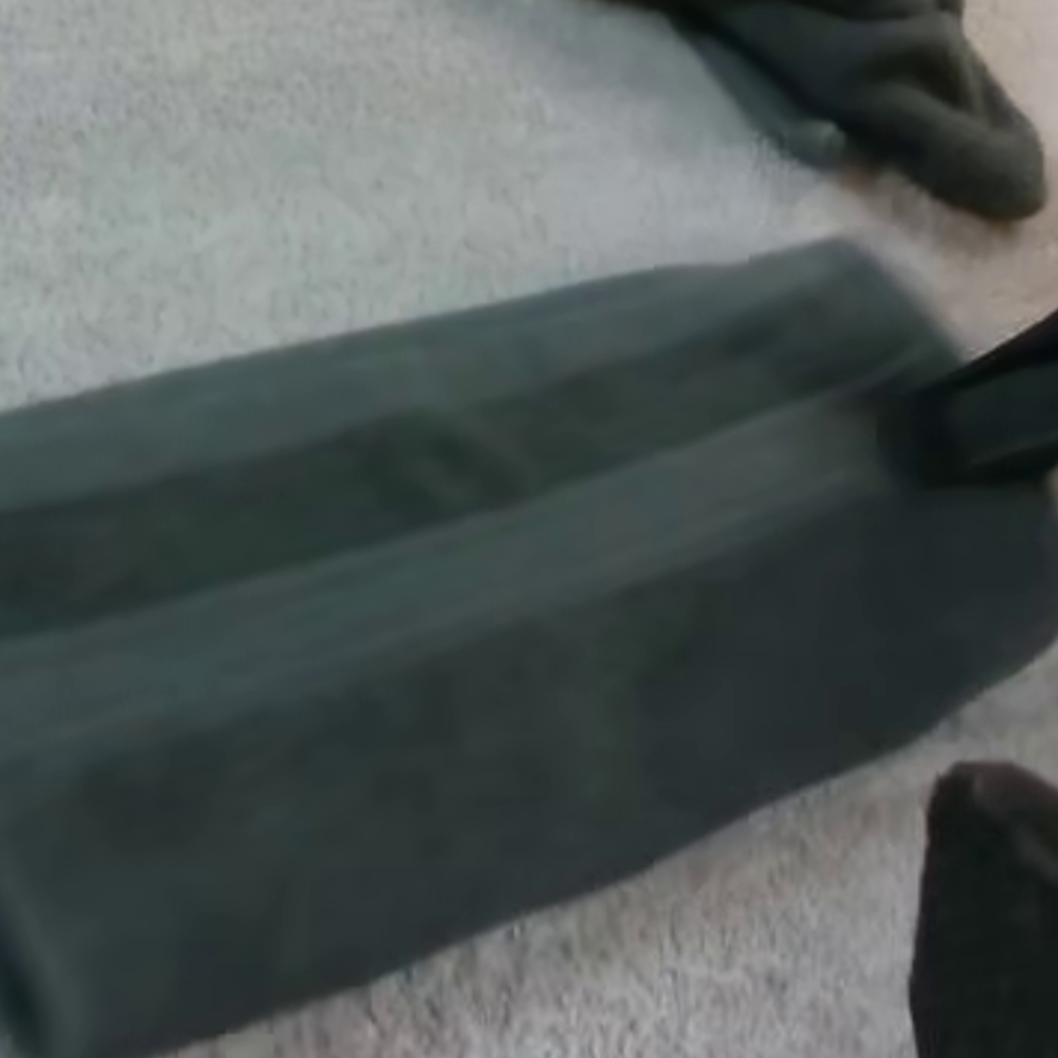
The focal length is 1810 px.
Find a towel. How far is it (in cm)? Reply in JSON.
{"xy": [304, 664], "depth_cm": 37.9}
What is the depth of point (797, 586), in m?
0.444
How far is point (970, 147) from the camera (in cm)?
54.0
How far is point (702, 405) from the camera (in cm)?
46.3
